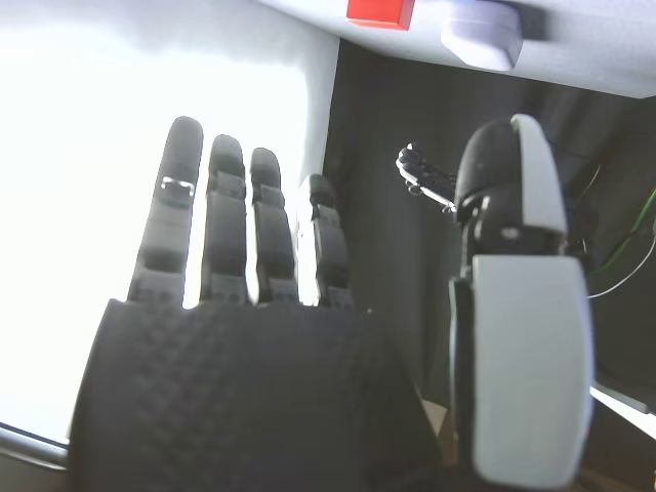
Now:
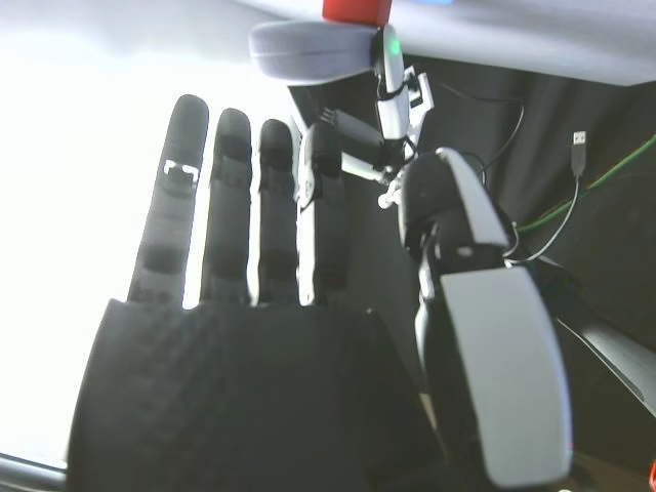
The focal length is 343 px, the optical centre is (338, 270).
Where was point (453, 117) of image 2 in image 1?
[466, 125]
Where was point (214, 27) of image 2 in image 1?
[239, 28]
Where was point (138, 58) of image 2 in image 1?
[166, 55]
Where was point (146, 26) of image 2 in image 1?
[175, 24]
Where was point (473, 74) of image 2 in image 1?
[487, 84]
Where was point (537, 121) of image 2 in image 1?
[549, 132]
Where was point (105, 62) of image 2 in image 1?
[134, 56]
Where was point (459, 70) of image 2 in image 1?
[474, 79]
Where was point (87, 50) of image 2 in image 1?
[119, 45]
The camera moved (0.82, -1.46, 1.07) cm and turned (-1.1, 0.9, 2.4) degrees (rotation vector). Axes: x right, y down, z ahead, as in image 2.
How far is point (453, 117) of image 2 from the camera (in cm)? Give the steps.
Match in image 1: (466, 125)
Lens distortion: small
Corrected for the turn = (466, 125) rotated by (1.1, -0.9, -2.4) degrees = (455, 113)
Disparity in y = 113 - 117 = -4 px, too small to triangulate
Depth: about 92.6 cm
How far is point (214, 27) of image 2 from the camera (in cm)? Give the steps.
Match in image 1: (239, 28)
Lens distortion: too large to triangulate
Depth: about 50.2 cm
